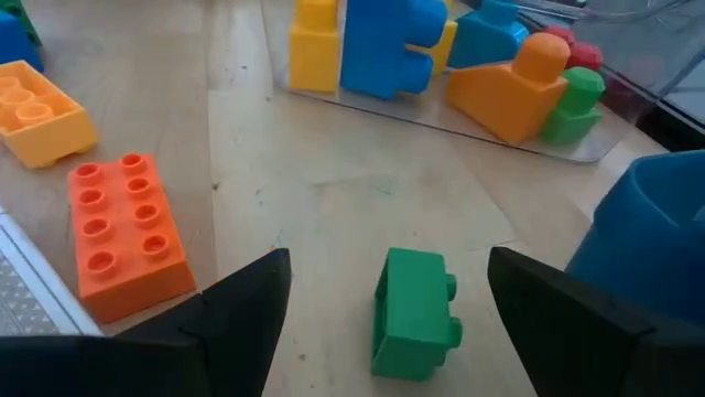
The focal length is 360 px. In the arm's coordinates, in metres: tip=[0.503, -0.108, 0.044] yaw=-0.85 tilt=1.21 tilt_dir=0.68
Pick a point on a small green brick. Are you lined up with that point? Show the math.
Small green brick: pixel (415, 314)
Spot straight below the gripper: (385, 274)
Gap right in the image ~ 0.009 m
Gap up in the image ~ -0.013 m
Image right, in the arm's axes = (cos(yaw), sin(yaw)) = (cos(-0.85), sin(-0.85)) = (0.660, -0.751)
Image up, in the arm's axes = (-sin(yaw), cos(yaw)) = (0.751, 0.660)
Move = gap right * image right + gap up * image up = 0.009 * (0.660, -0.751) + (-0.013) * (0.751, 0.660) = (-0.004, -0.015) m
Goal = tip + move = (0.503, -0.108) + (-0.004, -0.015) = (0.499, -0.123) m
Length of the move = sqrt((-0.004)**2 + (-0.015)**2) = 0.016 m
Lined up (within 0.02 m)? 0.016 < 0.02, so yes
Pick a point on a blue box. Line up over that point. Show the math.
Blue box: pixel (650, 210)
Spot straight below the gripper: (385, 274)
Gap right in the image ~ 0.070 m
Gap up in the image ~ 0.002 m
Image right, in the arm's axes = (cos(yaw), sin(yaw)) = (cos(-0.85), sin(-0.85)) = (0.660, -0.751)
Image up, in the arm's axes = (-sin(yaw), cos(yaw)) = (0.751, 0.660)
Move = gap right * image right + gap up * image up = 0.070 * (0.660, -0.751) + 0.002 * (0.751, 0.660) = (0.048, -0.051) m
Goal = tip + move = (0.503, -0.108) + (0.048, -0.051) = (0.551, -0.159) m
Length of the move = sqrt(0.048**2 + (-0.051)**2) = 0.070 m
Lined up before moving (within 0.02 m)? 0.070 >= 0.02, so no
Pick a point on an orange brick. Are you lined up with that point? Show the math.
Orange brick: pixel (122, 238)
Spot straight below the gripper: (385, 274)
Gap right in the image ~ -0.092 m
Gap up in the image ~ 0.015 m
Image right, in the arm's axes = (cos(yaw), sin(yaw)) = (cos(-0.85), sin(-0.85)) = (0.660, -0.751)
Image up, in the arm's axes = (-sin(yaw), cos(yaw)) = (0.751, 0.660)
Move = gap right * image right + gap up * image up = -0.092 * (0.660, -0.751) + 0.015 * (0.751, 0.660) = (-0.049, 0.079) m
Goal = tip + move = (0.503, -0.108) + (-0.049, 0.079) = (0.454, -0.029) m
Length of the move = sqrt((-0.049)**2 + 0.079**2) = 0.093 m
Lined up (within 0.02 m)? 0.093 >= 0.02, so no
